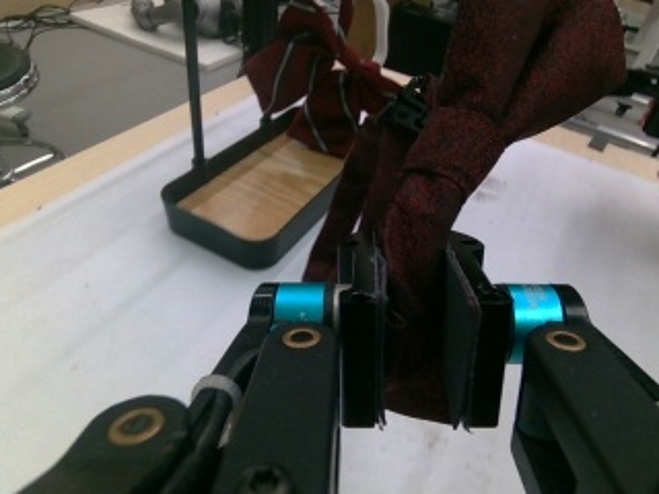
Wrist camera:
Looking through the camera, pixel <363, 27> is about 41.3 cm away.
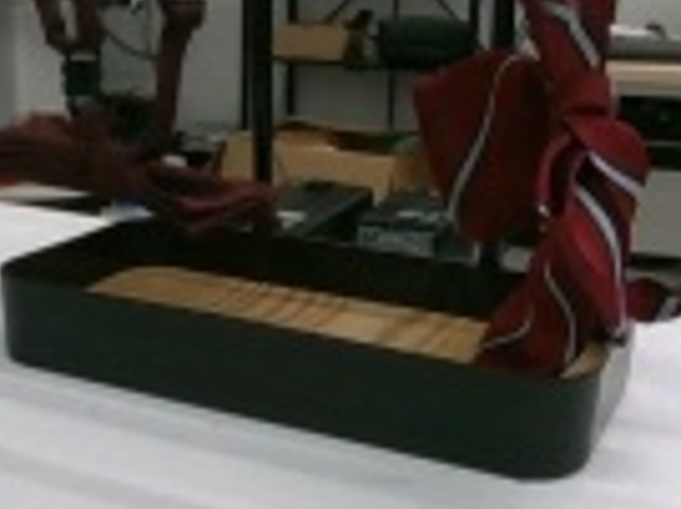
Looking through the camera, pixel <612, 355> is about 30.8 cm away.
